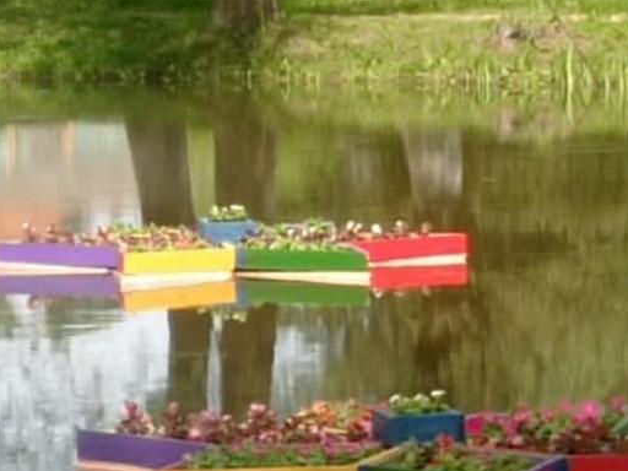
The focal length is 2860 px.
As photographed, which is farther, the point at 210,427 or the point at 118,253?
the point at 118,253

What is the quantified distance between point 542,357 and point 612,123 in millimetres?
11180

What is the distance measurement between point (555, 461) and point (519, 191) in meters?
9.19

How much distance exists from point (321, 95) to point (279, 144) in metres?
4.64

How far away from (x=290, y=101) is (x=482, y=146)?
15.2 feet

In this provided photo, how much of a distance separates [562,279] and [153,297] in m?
2.26

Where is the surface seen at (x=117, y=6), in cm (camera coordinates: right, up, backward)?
(-218, 253, -3158)

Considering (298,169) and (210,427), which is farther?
(298,169)

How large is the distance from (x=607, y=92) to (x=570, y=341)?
1348 centimetres

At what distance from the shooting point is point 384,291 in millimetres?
15375

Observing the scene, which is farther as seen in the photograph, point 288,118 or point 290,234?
point 288,118

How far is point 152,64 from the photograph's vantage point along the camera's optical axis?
29129 mm

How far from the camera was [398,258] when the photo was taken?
16.0 meters

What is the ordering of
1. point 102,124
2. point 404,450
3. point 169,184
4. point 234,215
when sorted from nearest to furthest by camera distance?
point 404,450, point 234,215, point 169,184, point 102,124

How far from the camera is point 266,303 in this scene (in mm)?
15014

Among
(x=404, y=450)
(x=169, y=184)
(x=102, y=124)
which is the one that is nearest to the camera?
(x=404, y=450)

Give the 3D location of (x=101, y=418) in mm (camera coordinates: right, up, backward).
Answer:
(-905, -780, -12155)

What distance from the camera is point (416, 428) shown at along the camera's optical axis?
10.9m

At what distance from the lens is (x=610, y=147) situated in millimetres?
22319

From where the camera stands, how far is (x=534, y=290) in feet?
50.2

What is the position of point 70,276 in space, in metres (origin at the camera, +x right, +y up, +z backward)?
(-1.36, -0.23, -15.95)

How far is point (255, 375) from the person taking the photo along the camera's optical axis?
13.1 metres

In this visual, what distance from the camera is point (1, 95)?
2807 cm
